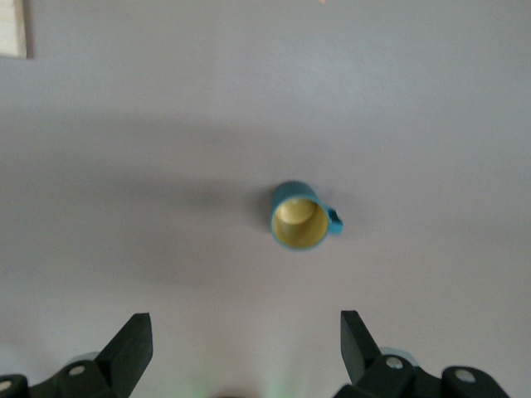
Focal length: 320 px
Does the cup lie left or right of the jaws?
The side of the gripper that the cup is on is the right.
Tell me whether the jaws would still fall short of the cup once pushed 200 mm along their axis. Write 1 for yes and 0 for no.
1
